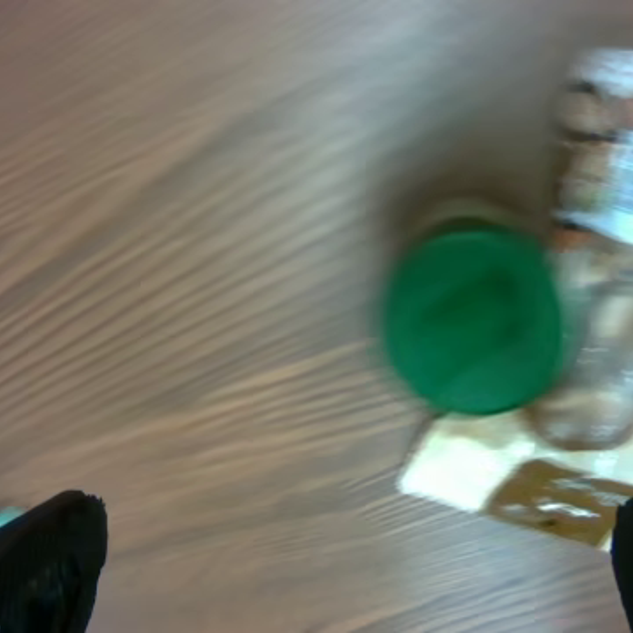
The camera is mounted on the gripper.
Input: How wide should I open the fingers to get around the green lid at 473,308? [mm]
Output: 57 mm
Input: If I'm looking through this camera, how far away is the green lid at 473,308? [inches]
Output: 7.2 in
